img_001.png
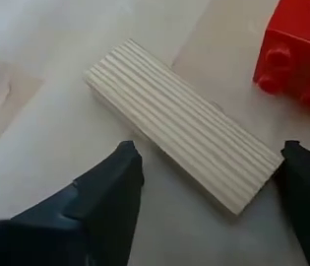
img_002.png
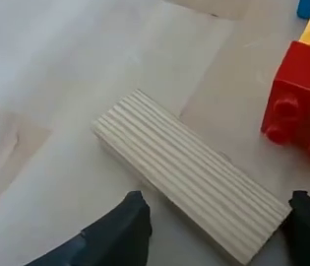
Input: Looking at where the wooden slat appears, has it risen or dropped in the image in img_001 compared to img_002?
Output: risen
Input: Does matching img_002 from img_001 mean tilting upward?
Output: yes
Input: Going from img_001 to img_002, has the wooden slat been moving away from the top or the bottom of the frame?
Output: the top
